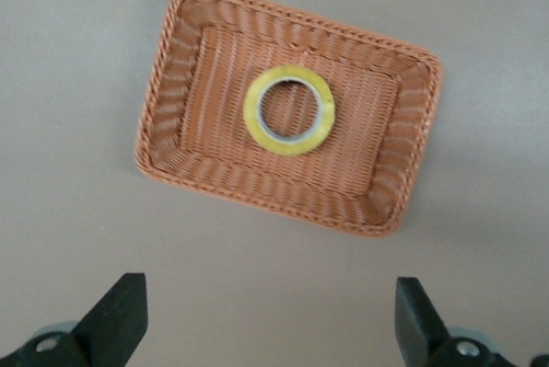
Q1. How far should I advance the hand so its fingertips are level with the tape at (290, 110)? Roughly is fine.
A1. 0.42 m

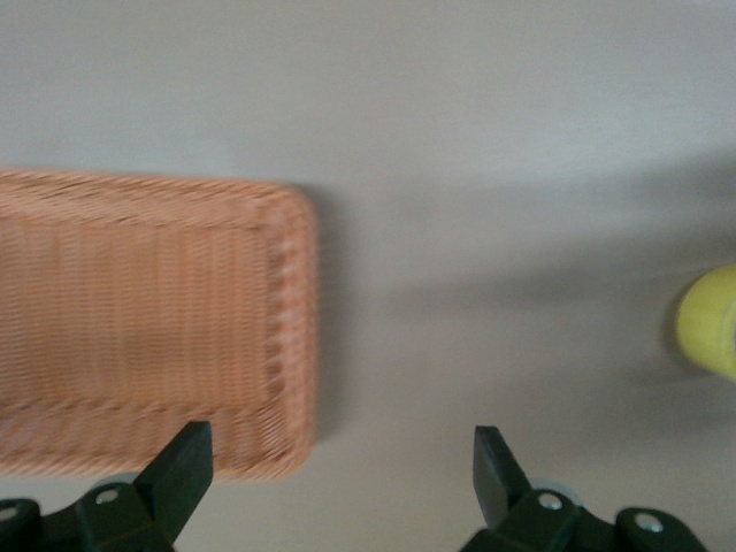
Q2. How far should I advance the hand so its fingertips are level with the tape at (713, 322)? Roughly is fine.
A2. 0.22 m

